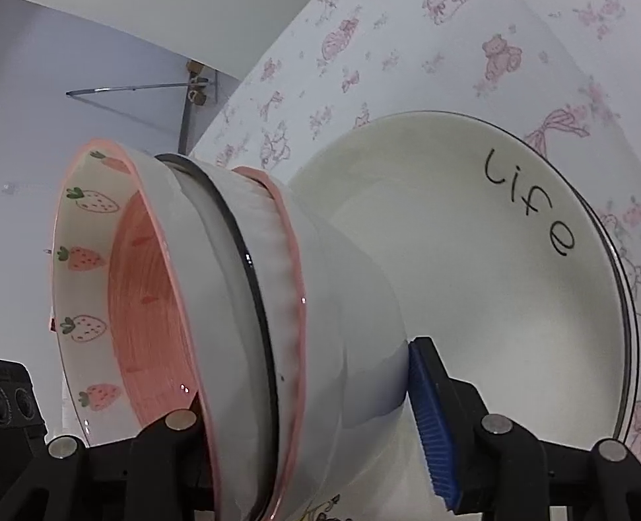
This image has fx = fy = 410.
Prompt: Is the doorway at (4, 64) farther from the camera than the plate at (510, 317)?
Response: yes

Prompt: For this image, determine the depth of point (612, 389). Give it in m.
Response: 0.096 m

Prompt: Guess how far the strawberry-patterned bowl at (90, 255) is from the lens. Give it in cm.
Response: 12.8 cm

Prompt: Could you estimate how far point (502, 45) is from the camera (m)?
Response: 0.178 m

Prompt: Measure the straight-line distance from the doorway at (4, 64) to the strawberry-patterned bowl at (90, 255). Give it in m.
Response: 3.366 m

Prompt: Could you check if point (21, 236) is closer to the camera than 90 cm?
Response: no

